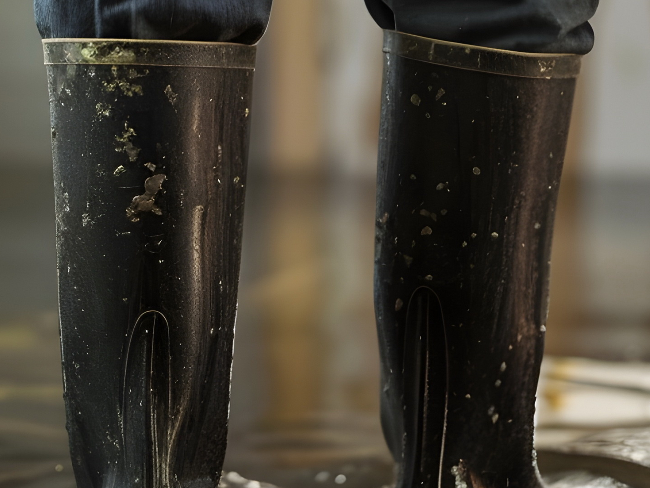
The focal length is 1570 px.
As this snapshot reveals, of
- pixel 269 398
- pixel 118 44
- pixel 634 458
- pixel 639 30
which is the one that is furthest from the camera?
pixel 639 30

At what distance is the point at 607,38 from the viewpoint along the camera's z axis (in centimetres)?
455

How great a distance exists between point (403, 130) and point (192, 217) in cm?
13

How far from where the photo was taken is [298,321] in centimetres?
178

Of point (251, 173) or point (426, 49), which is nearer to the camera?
point (426, 49)

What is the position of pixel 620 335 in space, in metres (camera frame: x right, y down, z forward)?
(0.32, 0.10, 1.69)

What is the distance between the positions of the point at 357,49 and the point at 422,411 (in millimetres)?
3903

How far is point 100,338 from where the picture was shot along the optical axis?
78 cm

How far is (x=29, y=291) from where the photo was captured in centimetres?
203

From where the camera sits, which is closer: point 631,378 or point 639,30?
point 631,378

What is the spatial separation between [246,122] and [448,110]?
0.34 feet

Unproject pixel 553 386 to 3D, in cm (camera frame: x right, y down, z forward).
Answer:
(20, 13, 139)

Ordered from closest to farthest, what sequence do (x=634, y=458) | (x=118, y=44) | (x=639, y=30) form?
1. (x=118, y=44)
2. (x=634, y=458)
3. (x=639, y=30)

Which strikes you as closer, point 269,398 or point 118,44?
point 118,44

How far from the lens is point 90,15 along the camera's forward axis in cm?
77

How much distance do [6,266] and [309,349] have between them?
2.70 ft

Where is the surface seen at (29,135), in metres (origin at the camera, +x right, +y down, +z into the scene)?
(-0.80, -0.29, 4.35)

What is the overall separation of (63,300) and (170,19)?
0.50 ft

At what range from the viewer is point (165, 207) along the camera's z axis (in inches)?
30.3

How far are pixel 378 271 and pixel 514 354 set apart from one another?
0.29ft

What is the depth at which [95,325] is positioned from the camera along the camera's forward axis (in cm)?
78

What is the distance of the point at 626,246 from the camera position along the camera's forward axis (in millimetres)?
2694

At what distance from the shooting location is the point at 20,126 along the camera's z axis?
4.35m
